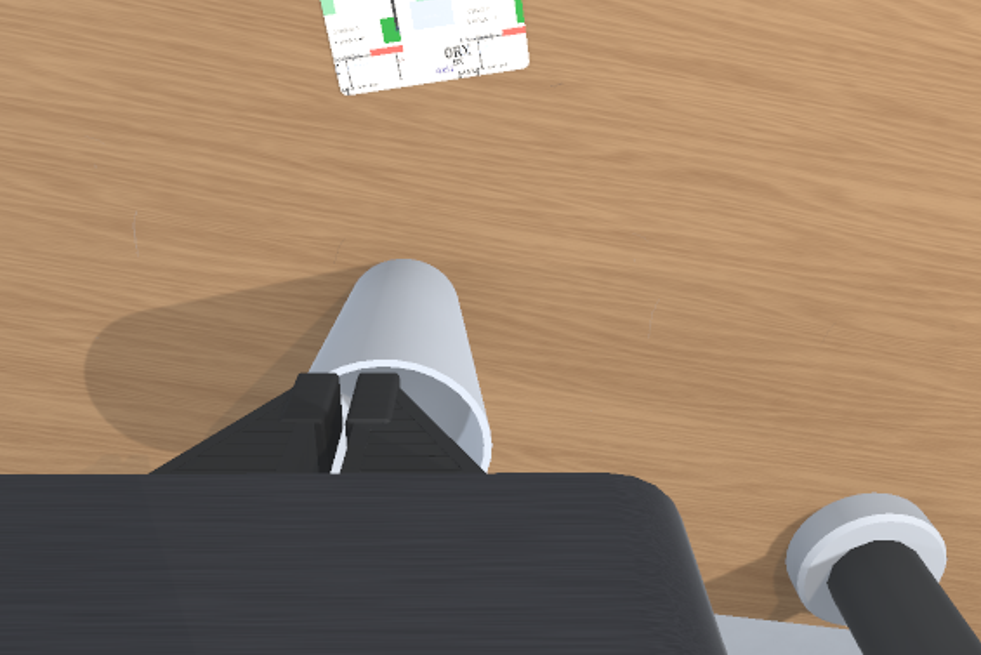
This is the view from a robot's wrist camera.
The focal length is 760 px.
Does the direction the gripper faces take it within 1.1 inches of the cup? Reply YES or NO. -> NO.
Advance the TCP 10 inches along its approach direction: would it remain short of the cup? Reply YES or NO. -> NO.
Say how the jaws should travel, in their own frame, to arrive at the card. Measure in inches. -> Right 0.0 inches; up 1.9 inches; forward 8.7 inches.
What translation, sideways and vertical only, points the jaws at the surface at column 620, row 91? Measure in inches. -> Right 3.5 inches; up 0.6 inches.
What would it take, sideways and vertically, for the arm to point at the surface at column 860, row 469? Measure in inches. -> Right 9.7 inches; down 8.3 inches.
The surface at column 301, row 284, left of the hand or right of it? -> Left.
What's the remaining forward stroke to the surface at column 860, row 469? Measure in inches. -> Around 9.2 inches.
